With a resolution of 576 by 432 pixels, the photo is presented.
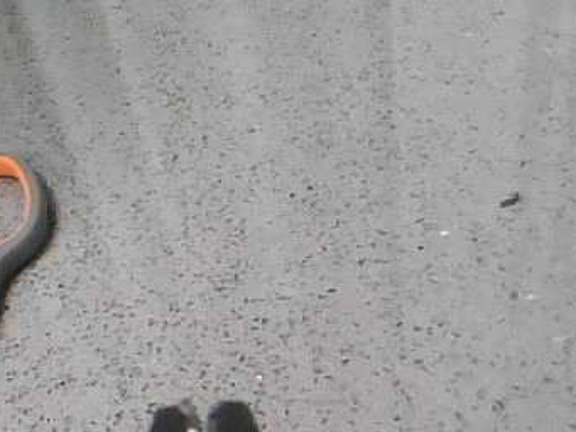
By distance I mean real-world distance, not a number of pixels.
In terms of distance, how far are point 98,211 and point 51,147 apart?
5.9cm

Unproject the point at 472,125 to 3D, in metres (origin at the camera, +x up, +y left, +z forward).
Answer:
(0.036, -0.073, 0.342)

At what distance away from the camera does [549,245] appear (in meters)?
0.285

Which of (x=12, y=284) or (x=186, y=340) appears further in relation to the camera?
(x=12, y=284)

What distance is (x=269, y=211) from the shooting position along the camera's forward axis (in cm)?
31.6

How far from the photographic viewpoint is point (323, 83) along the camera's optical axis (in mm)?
381

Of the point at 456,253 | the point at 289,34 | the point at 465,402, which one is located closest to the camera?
the point at 465,402

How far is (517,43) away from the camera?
384mm

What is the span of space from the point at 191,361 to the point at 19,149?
0.163 meters

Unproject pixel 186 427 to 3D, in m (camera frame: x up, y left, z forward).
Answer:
(-0.027, 0.013, 0.102)

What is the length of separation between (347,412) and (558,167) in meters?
0.132

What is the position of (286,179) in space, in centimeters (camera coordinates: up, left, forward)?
(1.4, 0.1, 33.0)

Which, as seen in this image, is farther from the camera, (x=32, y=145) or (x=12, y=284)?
(x=32, y=145)

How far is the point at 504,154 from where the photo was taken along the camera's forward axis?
32.5 centimetres

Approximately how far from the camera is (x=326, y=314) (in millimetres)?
272

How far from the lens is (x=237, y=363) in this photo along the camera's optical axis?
0.260 m

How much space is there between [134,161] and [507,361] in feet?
0.587

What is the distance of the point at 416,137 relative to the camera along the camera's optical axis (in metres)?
0.340

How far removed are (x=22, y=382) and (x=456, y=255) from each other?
15.1cm

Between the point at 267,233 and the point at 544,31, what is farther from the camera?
the point at 544,31

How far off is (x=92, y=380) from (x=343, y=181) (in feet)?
0.409

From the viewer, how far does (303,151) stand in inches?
13.51

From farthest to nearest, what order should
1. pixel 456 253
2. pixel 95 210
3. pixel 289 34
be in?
pixel 289 34
pixel 95 210
pixel 456 253
